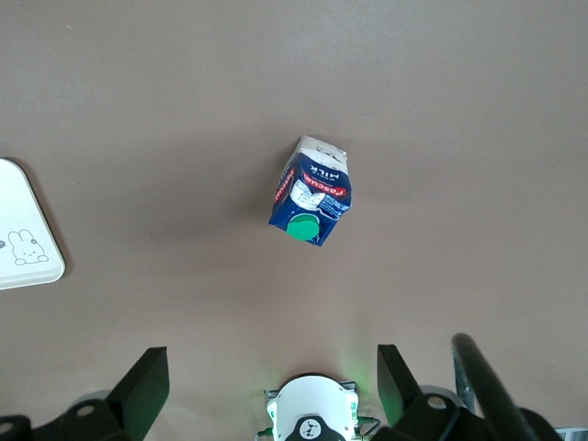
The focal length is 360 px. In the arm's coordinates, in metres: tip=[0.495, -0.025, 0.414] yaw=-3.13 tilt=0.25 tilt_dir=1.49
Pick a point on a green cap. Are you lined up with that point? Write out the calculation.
Green cap: at (303, 225)
Where the gripper would land: (288, 204)
Offset right in the image ≈ 0.016 m
Offset up in the image ≈ -0.023 m
Image right, in the arm's axes = (cos(yaw), sin(yaw)) = (cos(-3.13), sin(-3.13)) = (-1.000, -0.012)
Image up, in the arm's axes = (-sin(yaw), cos(yaw)) = (0.012, -1.000)
Move = offset right × image right + offset up × image up = 0.016 × (-1.000, -0.012) + (-0.023) × (0.012, -1.000) = (-0.016, 0.023) m
Target = tip + move = (0.495, -0.025) + (-0.016, 0.023) = (0.479, -0.002) m
Distance to move = √((-0.016)² + 0.023²) = 0.028 m
Lined up (within 0.02 m)? 0.028 ≥ 0.02, so no
